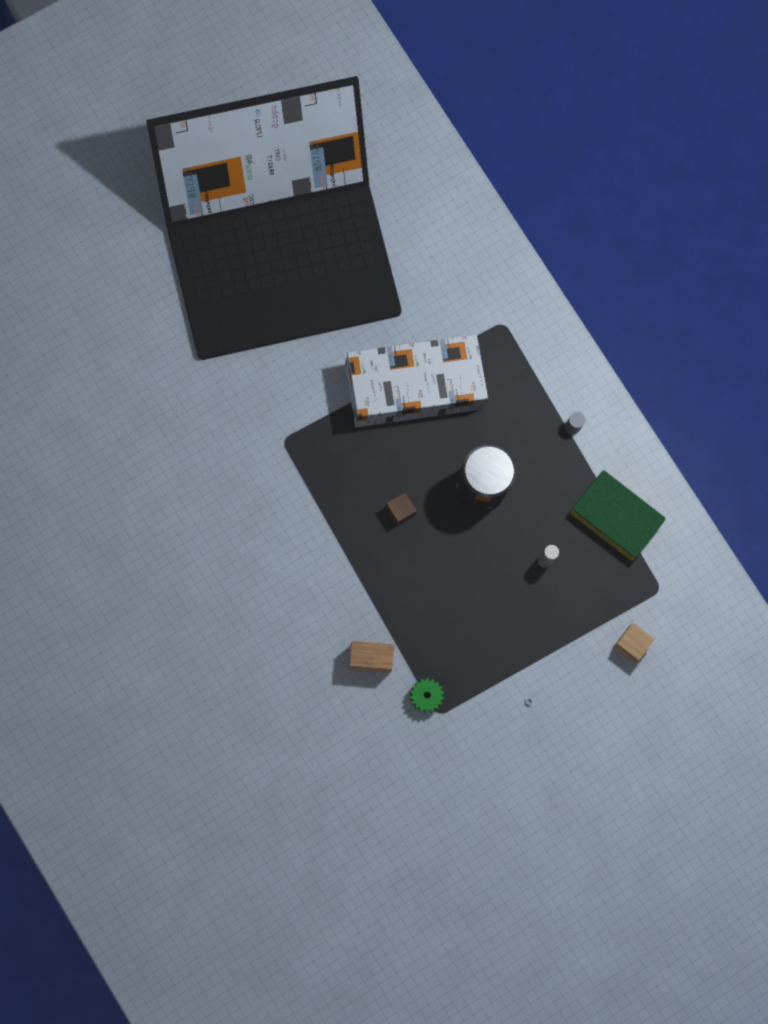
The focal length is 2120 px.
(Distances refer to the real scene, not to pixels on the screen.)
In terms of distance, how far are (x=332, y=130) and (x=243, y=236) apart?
20.0 centimetres

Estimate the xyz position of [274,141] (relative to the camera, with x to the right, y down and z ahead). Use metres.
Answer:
(-0.154, -0.521, 2.986)

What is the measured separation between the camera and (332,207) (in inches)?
120.78

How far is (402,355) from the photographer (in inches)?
117.22

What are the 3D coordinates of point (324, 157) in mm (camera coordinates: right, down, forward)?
(-85, -505, 3026)

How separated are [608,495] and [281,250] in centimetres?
58.5

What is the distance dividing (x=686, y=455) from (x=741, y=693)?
97.3 cm

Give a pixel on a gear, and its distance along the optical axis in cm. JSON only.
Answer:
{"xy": [420, 698], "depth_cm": 292.5}

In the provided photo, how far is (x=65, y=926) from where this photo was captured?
143.44 inches

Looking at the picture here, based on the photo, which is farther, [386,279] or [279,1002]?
[386,279]

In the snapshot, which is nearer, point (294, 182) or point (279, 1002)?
point (279, 1002)

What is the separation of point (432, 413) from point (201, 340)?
34.4 centimetres

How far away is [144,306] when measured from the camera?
3.033 metres

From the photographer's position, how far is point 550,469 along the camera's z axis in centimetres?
302.6

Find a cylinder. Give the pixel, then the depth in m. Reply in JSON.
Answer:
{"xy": [548, 556], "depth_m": 2.931}

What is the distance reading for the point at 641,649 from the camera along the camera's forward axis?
2.947 metres

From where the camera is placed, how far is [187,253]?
3.040m

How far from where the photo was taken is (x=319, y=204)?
3.067 meters
